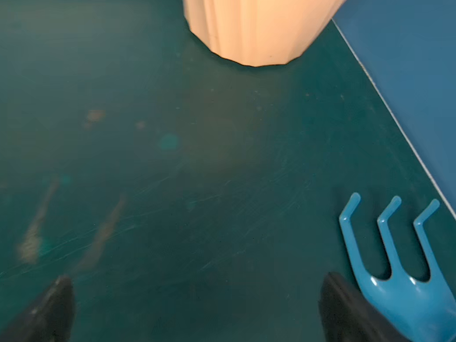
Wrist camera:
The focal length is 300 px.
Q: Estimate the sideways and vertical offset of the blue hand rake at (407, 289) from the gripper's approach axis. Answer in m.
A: Right by 0.158 m, down by 0.108 m
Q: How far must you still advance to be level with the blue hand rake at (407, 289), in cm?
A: 8.8 cm
